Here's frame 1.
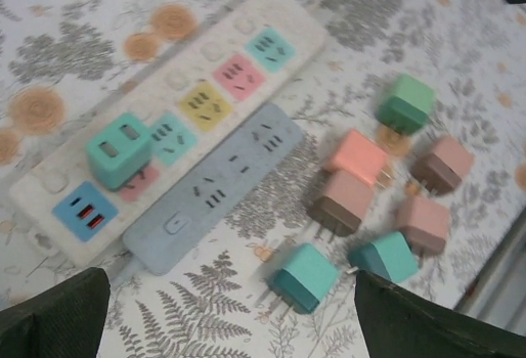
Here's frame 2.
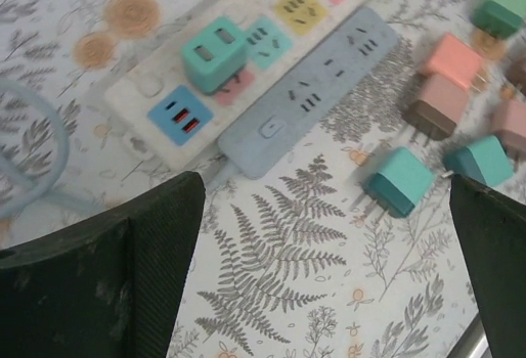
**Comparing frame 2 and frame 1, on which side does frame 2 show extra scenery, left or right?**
Left.

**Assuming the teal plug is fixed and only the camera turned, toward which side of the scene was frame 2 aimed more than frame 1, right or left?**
Left.

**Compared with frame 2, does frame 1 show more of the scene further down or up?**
Up.

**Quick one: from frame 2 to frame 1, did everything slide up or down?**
Down.

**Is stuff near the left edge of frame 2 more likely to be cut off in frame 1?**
Yes.

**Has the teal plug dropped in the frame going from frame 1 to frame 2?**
No.

